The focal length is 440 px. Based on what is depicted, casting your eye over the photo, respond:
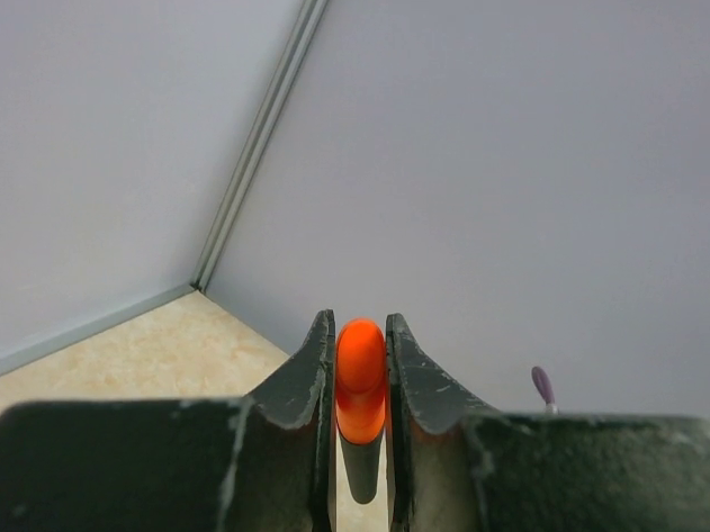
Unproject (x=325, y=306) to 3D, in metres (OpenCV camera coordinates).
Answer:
(-0.056, 0.078, 0.846)

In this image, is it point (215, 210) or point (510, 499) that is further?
point (215, 210)

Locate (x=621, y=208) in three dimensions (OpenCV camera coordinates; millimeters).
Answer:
(402, -87, 651)

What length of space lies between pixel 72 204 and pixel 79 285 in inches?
5.60

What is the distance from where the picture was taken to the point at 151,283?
0.78 metres

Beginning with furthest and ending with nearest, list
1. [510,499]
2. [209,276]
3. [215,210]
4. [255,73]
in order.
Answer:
[209,276] → [215,210] → [255,73] → [510,499]

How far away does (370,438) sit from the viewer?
0.14 m

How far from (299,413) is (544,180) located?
2.278 ft

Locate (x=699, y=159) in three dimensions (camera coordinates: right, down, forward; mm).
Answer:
(485, -151, 605)

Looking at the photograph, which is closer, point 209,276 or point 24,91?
point 24,91

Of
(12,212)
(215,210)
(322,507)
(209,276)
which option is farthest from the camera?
(209,276)

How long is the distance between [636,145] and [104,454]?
2.477 ft

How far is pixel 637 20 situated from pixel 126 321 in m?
0.88

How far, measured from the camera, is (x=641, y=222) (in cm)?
64.6

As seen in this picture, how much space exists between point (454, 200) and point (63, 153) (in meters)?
0.54

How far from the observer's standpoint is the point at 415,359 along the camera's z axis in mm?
101

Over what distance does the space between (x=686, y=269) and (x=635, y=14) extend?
1.221 feet

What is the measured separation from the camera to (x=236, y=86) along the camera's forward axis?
0.69 m

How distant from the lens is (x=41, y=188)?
1.575ft

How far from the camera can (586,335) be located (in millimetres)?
709

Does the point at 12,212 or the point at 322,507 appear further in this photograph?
the point at 12,212

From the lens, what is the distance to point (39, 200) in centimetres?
48.8

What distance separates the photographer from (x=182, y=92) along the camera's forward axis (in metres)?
0.59
